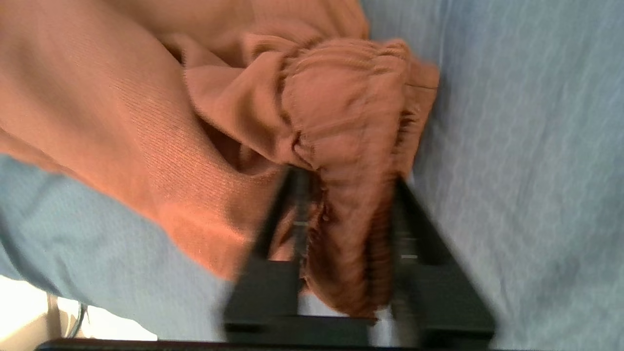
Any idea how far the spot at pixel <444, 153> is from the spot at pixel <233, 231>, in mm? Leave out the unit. 106
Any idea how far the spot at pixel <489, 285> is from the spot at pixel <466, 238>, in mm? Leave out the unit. 27
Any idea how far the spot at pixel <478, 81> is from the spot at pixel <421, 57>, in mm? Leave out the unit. 28
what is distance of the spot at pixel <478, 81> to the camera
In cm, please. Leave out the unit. 13.9
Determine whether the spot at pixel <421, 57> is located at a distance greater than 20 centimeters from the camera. No.
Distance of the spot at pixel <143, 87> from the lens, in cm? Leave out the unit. 14.3
